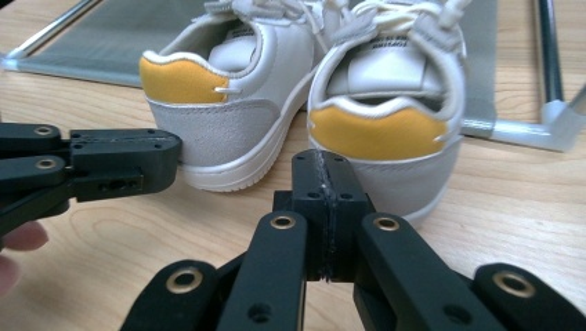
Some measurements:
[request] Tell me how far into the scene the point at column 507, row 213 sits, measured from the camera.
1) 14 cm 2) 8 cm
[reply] 1
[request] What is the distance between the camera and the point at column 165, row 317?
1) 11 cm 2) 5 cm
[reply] 2
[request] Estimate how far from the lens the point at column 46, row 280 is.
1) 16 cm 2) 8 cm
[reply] 1
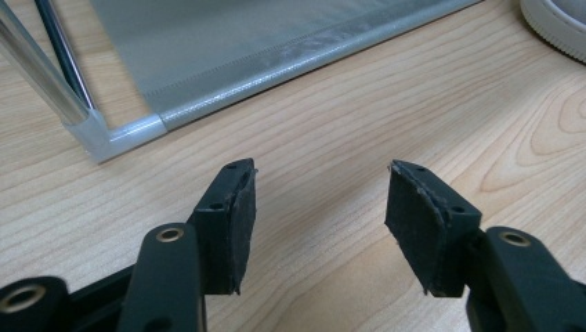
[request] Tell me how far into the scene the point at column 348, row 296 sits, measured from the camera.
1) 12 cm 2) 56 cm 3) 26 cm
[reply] 1
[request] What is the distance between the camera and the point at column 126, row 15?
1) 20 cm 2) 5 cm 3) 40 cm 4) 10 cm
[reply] 1
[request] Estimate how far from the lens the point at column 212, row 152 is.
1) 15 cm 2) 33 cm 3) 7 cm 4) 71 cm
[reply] 1
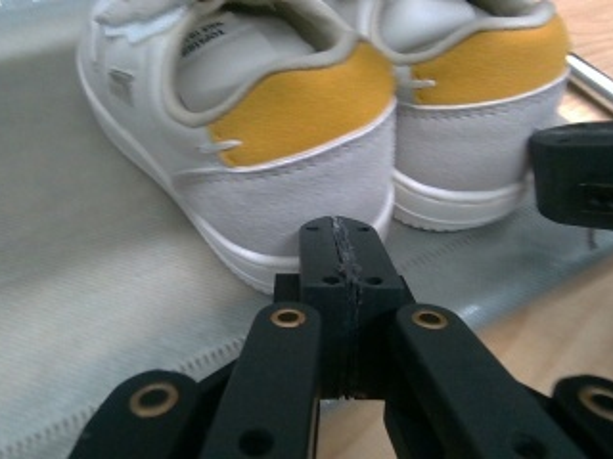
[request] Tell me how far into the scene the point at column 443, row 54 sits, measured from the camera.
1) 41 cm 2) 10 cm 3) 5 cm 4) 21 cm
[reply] 2
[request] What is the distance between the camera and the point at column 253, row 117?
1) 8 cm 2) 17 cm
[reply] 1
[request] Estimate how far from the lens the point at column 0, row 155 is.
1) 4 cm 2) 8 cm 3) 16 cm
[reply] 3
